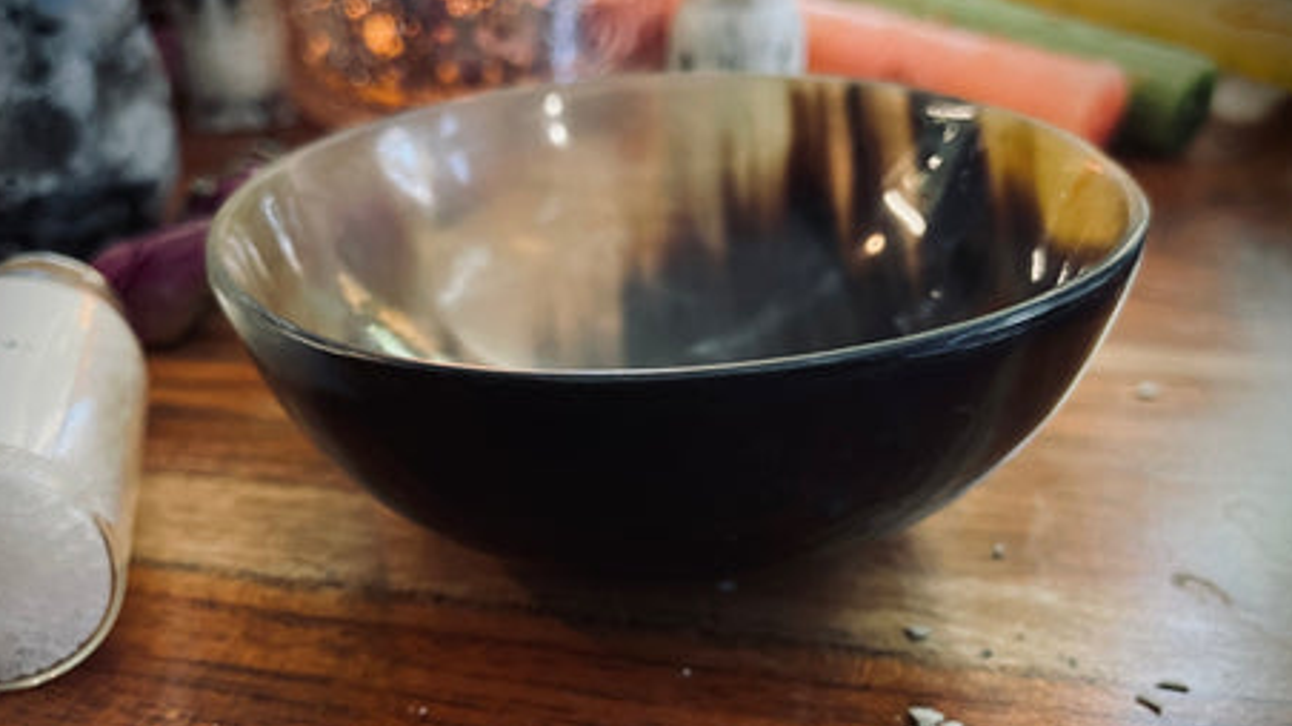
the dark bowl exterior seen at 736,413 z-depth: 22.0 cm
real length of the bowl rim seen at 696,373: 12.6 cm
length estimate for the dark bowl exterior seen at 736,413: 12.2 cm
